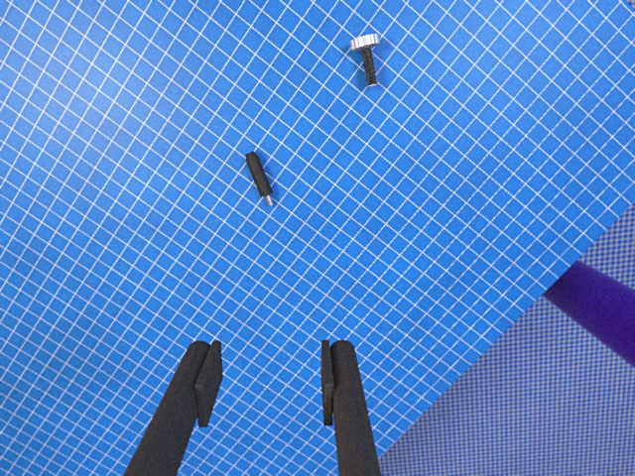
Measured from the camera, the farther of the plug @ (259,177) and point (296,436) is point (296,436).
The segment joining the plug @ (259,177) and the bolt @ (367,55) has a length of 139 millimetres.
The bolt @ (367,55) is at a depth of 341 millimetres.
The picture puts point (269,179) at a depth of 386 millimetres.
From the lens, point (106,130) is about 376 millimetres away.
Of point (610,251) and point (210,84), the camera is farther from point (610,251).
